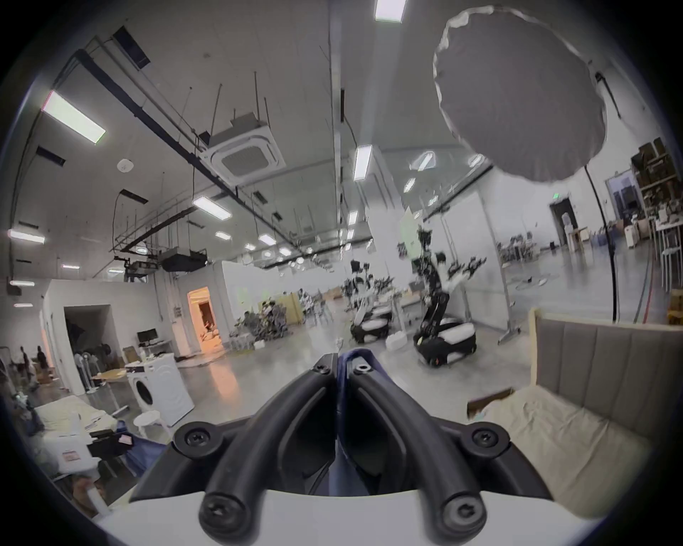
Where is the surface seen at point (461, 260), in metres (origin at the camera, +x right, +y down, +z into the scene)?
(1.779, -0.200, 2.668)

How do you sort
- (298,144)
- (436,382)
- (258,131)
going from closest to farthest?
(436,382) → (258,131) → (298,144)

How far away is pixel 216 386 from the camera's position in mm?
2834

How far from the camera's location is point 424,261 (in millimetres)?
2086

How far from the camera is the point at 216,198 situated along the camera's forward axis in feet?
11.939

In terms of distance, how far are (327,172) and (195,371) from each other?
23.990ft

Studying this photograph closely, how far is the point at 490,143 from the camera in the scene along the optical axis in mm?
637

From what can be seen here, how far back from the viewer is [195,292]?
6.267m

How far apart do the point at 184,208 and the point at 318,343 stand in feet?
19.815

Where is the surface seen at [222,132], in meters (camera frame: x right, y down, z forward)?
(-1.671, -1.985, 2.058)

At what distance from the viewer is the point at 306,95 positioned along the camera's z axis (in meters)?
3.258

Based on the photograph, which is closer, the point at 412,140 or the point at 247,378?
the point at 247,378

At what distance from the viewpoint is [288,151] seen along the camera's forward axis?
16.438ft

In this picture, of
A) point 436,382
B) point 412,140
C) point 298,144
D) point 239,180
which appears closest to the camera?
point 436,382

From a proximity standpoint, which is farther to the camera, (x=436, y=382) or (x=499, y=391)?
(x=436, y=382)

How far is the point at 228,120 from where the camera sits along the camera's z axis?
3.195m

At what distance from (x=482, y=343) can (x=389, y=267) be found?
3.957 m

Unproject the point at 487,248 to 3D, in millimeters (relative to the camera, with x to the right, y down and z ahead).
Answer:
(1722, -298, 1981)

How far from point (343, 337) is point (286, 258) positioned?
5384 mm

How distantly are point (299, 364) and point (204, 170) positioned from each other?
3.841m

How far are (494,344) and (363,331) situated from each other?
2.209 meters

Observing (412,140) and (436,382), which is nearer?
(436,382)

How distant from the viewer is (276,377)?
2966 millimetres
